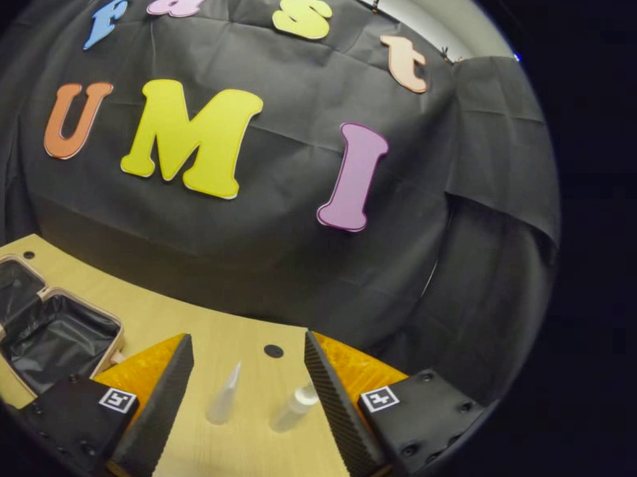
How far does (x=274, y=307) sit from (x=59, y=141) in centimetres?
98.7

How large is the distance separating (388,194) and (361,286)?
33.7 centimetres

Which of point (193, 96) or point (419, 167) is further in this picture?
point (419, 167)

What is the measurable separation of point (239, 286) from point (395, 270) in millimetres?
518

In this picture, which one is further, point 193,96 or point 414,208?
point 414,208

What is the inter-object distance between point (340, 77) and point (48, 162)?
1033mm

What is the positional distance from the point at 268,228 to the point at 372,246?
33.3 centimetres

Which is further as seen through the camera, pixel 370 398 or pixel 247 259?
pixel 247 259

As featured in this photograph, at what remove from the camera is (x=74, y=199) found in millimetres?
566

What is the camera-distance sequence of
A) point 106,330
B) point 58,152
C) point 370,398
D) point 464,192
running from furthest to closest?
point 464,192 → point 58,152 → point 106,330 → point 370,398

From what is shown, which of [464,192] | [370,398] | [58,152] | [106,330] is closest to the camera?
[370,398]

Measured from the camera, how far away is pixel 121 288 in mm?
615

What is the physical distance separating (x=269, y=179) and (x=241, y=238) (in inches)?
7.48

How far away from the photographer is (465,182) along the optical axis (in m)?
0.90

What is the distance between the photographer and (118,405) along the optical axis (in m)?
0.05

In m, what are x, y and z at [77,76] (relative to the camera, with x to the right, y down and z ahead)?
(-0.771, -0.687, 0.465)

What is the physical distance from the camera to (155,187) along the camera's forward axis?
24.59 inches

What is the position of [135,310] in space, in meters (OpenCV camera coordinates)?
(-0.464, 0.221, 0.552)

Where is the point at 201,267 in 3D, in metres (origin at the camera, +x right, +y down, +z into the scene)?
(-0.323, 0.092, 0.692)

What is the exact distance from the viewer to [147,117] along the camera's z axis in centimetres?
58.0

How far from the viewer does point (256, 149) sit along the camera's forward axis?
65.7 cm

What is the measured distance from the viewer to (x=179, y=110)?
1.970 ft

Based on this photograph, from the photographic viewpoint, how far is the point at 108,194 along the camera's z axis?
593mm
